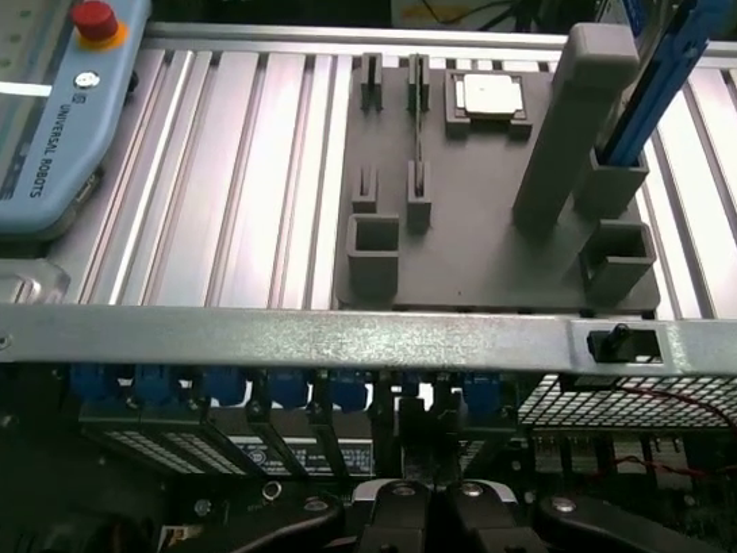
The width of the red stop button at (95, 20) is 2.9 cm.
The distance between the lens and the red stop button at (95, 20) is 38.6 cm.
